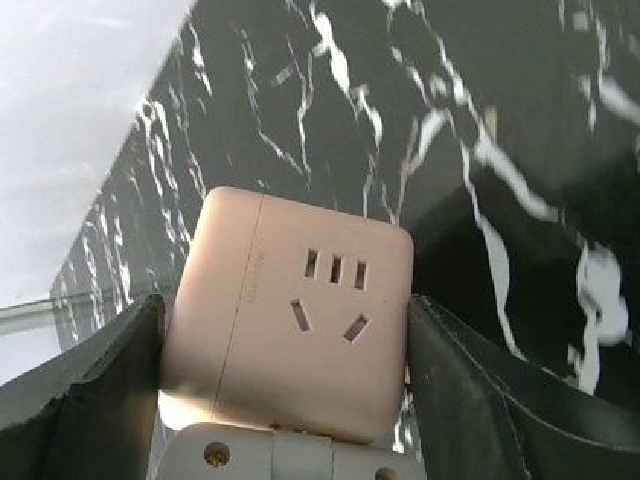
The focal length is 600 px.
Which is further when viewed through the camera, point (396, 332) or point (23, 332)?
point (23, 332)

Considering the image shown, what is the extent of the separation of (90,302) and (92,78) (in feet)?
1.002

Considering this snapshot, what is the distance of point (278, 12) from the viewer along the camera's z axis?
229mm

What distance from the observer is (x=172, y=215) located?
1.153 ft

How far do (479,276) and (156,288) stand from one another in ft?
0.919

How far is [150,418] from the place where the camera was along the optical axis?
0.127 m

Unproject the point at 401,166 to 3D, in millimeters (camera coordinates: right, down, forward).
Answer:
(25, -22, 184)

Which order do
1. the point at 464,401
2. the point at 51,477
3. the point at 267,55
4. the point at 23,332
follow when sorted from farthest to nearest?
1. the point at 23,332
2. the point at 267,55
3. the point at 464,401
4. the point at 51,477

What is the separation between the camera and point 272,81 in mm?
239

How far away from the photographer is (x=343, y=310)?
0.141 m

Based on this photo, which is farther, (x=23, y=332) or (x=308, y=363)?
(x=23, y=332)

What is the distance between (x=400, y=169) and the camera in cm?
18.5

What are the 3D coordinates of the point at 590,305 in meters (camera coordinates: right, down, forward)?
(0.062, 0.015, 0.139)

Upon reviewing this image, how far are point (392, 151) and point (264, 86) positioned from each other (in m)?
0.082

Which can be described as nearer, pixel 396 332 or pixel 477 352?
pixel 477 352

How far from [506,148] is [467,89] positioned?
2.0 centimetres

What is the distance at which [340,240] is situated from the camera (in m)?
0.152

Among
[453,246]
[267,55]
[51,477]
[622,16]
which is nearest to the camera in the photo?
[51,477]

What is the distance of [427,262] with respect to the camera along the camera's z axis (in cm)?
18.1

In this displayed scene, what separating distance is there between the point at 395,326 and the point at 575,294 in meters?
0.043

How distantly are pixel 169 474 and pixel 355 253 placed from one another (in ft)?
0.218

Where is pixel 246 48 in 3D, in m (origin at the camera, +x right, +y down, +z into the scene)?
(-0.031, -0.082, 0.252)

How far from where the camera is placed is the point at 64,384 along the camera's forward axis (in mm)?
89
